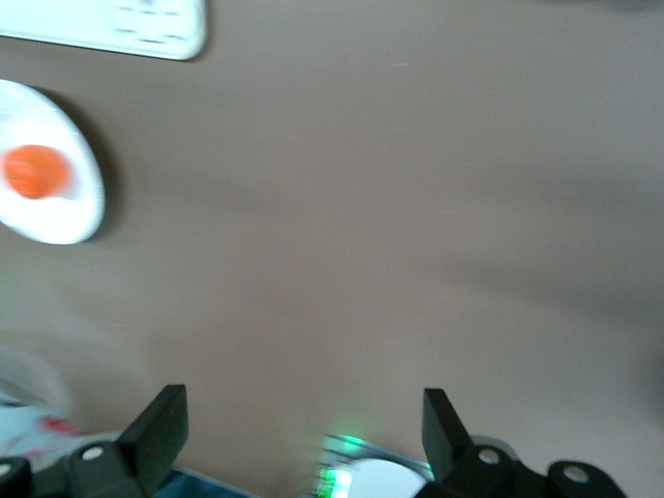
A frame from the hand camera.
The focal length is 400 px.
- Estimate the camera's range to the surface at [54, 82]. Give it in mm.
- Roughly 516mm.
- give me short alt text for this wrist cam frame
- Two black gripper fingers reach over a plain grey-beige surface with a few objects around its edges.
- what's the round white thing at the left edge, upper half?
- a white plate
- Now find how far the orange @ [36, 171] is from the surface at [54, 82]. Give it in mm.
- Roughly 118mm.
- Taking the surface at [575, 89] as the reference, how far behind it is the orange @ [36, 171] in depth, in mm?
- Roughly 147mm.
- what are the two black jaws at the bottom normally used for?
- They're for gripping and holding objects.
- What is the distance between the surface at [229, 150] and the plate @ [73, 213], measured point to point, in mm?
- Roughly 265mm.
